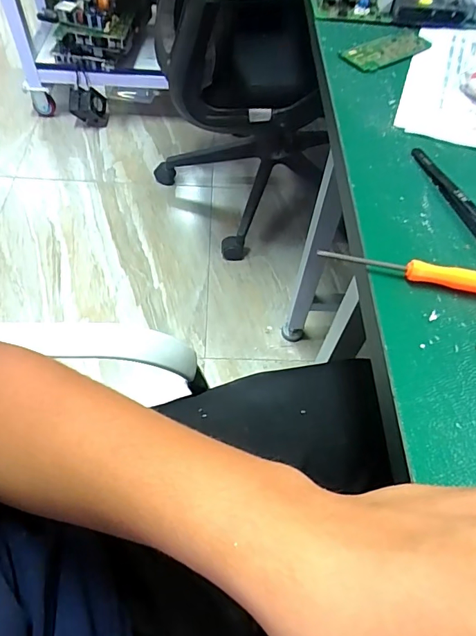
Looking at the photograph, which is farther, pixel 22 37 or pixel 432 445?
pixel 22 37

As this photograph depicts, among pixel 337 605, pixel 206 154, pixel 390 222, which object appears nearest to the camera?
pixel 337 605

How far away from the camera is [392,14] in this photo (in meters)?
0.433

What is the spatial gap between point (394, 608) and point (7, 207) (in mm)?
1509

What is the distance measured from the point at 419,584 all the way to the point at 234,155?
1330 millimetres

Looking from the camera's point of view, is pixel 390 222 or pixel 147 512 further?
pixel 390 222

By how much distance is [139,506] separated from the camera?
0.180 meters

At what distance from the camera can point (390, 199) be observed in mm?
284

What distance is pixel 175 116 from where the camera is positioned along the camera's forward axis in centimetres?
167.4

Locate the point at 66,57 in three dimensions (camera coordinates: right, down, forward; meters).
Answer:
(-0.551, -0.835, 1.437)

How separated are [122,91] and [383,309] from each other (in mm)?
1642

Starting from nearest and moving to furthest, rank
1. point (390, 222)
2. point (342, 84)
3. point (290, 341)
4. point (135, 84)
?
point (390, 222) < point (342, 84) < point (290, 341) < point (135, 84)

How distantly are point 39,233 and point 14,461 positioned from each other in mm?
1184

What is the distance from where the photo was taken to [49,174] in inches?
58.01

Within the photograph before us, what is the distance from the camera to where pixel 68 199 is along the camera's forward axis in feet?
4.514

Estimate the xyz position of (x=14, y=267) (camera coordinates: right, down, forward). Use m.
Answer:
(-0.599, -0.135, 1.202)

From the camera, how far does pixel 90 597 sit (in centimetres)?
30.0

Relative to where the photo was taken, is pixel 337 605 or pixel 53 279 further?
pixel 53 279

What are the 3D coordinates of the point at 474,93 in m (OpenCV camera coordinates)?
(0.192, -0.182, 0.364)

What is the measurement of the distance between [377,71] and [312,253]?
547 millimetres

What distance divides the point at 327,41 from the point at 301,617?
0.435 meters

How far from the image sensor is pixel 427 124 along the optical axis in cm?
34.0

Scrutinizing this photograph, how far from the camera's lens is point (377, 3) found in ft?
1.440
